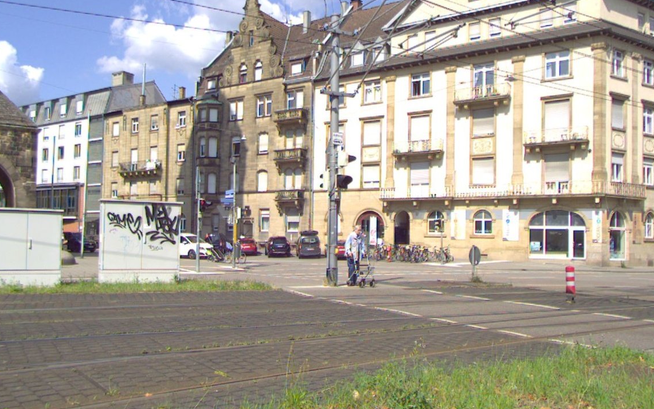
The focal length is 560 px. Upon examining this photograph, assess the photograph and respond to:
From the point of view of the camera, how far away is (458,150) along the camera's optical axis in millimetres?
45195

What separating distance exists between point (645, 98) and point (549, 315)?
39665 mm

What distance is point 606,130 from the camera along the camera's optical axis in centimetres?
4118

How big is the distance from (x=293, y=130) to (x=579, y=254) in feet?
85.3

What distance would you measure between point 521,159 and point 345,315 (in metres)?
36.3

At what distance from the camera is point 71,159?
231 feet

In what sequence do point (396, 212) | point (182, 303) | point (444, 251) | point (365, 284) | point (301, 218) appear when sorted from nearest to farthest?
point (182, 303), point (365, 284), point (444, 251), point (396, 212), point (301, 218)

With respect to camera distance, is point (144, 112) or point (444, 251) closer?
point (444, 251)

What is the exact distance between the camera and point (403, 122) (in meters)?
47.6

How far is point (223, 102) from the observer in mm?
57497

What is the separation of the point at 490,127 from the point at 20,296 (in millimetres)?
38953

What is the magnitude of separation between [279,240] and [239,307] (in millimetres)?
35531

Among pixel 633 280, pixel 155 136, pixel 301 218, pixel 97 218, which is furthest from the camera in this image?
pixel 155 136

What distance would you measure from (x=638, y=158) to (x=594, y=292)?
3258 centimetres

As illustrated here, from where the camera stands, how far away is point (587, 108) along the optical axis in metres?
40.9

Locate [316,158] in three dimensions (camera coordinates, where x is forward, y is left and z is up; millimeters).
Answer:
(51703, 1059, 4085)

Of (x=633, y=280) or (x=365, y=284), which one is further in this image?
(x=633, y=280)

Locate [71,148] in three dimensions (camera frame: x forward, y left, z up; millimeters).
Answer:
(70501, 33115, 7033)

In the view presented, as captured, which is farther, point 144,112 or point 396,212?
point 144,112

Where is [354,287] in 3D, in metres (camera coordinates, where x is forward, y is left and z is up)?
(14.72, -0.69, -2.06)

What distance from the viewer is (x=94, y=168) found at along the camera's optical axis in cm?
6833

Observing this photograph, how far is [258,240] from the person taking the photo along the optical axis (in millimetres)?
54669

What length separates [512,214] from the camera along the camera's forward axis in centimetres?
4295
